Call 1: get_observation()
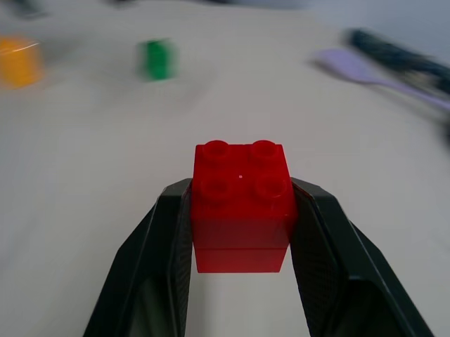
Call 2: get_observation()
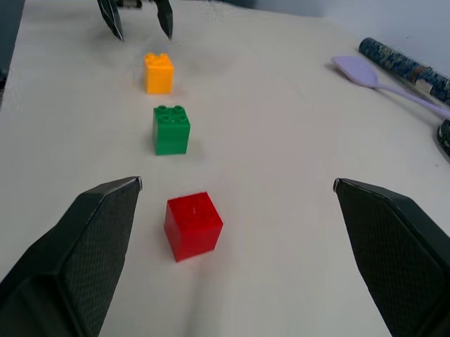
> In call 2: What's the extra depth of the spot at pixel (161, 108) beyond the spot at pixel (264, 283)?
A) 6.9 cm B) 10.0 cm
A
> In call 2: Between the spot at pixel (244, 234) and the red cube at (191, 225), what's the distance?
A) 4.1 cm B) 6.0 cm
B
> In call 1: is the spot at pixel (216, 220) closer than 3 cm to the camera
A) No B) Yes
A
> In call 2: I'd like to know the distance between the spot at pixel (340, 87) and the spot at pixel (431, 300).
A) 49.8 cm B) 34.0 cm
A
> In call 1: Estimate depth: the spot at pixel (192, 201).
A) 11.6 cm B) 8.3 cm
B
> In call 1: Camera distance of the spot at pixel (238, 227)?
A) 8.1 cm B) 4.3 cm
A
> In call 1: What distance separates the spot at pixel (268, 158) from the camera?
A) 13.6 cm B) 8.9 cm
B
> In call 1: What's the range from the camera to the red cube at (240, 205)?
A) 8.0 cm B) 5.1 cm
A
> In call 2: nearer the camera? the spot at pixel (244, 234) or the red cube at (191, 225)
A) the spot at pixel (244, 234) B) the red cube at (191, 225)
B
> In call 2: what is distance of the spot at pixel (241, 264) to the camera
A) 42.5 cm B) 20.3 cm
B
